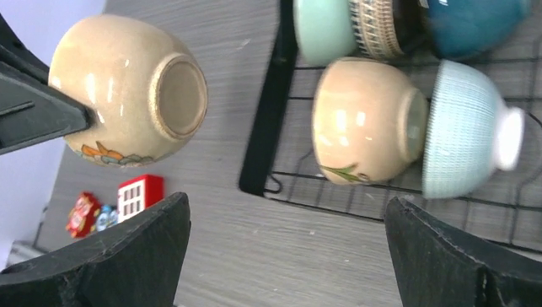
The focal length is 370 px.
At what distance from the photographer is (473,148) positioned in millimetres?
237

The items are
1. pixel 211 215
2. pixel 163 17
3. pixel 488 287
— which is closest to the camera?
pixel 488 287

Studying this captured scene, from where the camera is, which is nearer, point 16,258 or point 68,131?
point 68,131

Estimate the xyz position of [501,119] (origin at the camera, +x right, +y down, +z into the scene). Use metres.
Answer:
(0.160, -0.024, 0.243)

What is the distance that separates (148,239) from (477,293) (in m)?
0.086

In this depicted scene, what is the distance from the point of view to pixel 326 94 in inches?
11.22

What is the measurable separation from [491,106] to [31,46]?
85.8 centimetres

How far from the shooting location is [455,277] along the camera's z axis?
8.3cm

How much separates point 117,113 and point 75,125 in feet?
0.092

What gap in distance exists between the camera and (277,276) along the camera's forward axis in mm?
412

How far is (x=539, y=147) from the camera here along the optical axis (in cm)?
29.5

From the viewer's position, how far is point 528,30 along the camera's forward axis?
32.0 centimetres

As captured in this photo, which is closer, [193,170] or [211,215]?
[211,215]

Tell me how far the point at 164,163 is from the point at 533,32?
0.491 m

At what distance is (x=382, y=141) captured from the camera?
0.271 m

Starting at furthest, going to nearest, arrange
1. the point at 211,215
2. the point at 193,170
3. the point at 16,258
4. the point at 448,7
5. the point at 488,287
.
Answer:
the point at 16,258 → the point at 193,170 → the point at 211,215 → the point at 448,7 → the point at 488,287

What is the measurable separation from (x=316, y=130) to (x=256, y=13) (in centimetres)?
31.0

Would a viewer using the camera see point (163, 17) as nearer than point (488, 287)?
No

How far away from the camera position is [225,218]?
47.5cm

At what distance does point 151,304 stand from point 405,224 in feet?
0.274

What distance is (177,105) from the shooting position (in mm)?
257

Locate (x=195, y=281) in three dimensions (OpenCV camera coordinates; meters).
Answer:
(-0.097, 0.167, 0.479)

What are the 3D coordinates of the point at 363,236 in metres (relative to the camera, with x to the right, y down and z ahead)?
(0.095, 0.085, 0.366)
